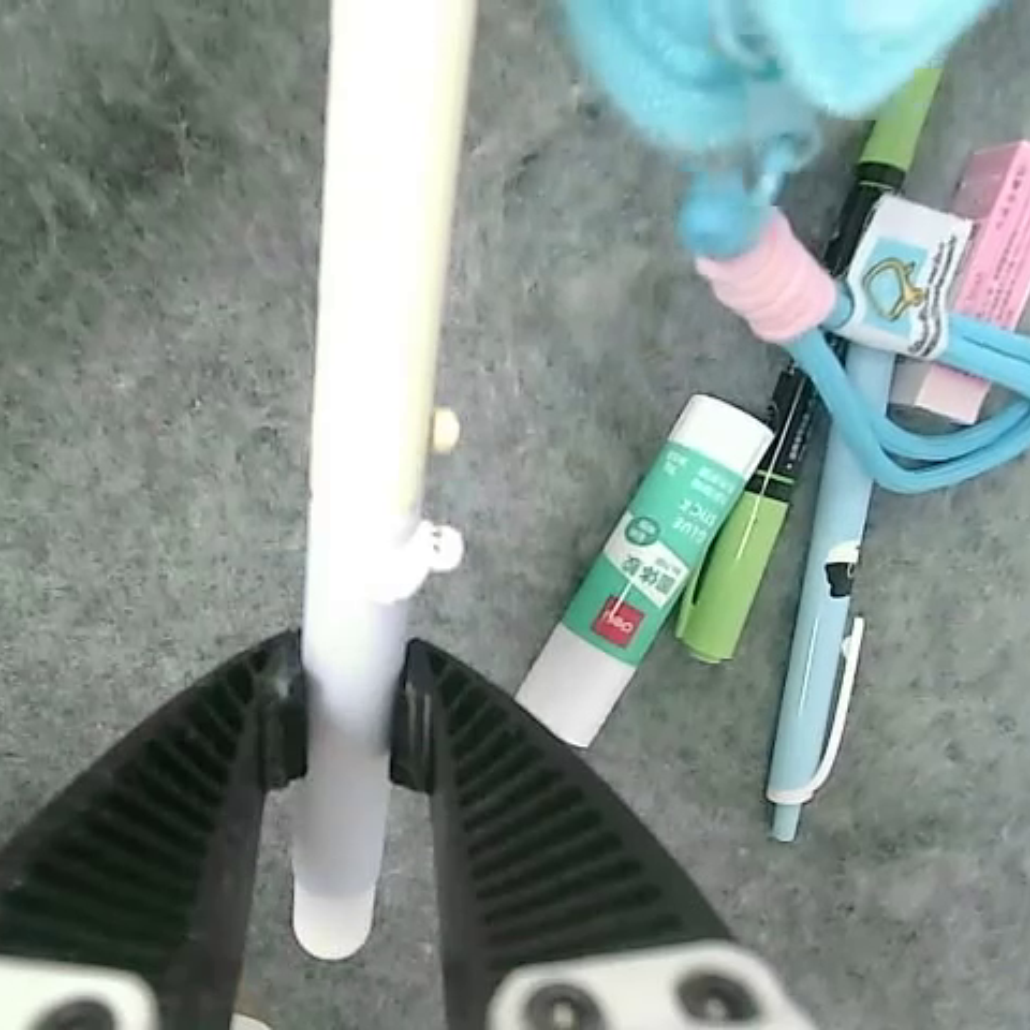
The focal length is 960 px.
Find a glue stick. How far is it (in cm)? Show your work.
Location: (582, 670)
Edge pixels: (603, 546), (680, 591)
Apparent size = sqrt((680 - 603)^2 + (591 - 546)^2) = 89 px
Actual size ≈ 1.9 cm
Distance from the camera = focal length * actual size / apparent size = 960 * 1.9 / 89 = 20.5 cm
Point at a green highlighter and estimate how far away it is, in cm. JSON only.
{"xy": [715, 606], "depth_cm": 22.3}
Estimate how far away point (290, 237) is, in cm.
20.6
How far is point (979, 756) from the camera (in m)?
0.246
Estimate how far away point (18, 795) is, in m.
0.222
